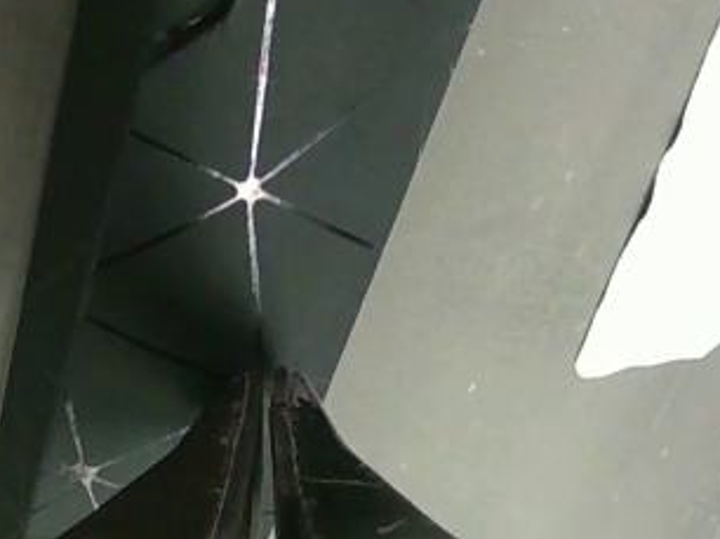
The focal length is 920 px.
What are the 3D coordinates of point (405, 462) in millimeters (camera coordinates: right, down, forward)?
(12, 52, 252)

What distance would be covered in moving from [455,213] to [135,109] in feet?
0.346

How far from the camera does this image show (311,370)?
0.513ft

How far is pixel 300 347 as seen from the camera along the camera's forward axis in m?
0.152

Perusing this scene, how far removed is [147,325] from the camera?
0.135 m

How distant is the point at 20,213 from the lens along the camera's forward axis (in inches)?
5.72

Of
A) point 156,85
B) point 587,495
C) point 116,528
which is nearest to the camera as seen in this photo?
point 116,528

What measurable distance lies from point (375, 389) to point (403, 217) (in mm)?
48

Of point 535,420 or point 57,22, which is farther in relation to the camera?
point 535,420

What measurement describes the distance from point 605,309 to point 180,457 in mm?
191

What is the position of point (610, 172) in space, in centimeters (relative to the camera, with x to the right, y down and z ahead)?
(6.2, -2.4, 23.9)

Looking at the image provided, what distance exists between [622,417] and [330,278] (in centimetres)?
19.6

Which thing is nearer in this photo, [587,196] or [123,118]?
[123,118]

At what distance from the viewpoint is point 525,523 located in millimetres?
315

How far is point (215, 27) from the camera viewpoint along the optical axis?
11.7 cm

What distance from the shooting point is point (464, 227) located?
0.216 metres

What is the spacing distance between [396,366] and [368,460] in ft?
0.100

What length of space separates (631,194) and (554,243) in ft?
0.090

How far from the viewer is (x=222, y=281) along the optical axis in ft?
0.448

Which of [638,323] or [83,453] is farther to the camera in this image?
[638,323]

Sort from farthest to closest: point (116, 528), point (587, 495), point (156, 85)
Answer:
1. point (587, 495)
2. point (156, 85)
3. point (116, 528)

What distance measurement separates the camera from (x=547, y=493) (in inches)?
12.30

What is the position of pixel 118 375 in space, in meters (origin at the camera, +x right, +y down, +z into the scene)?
(-0.037, 0.016, 0.137)
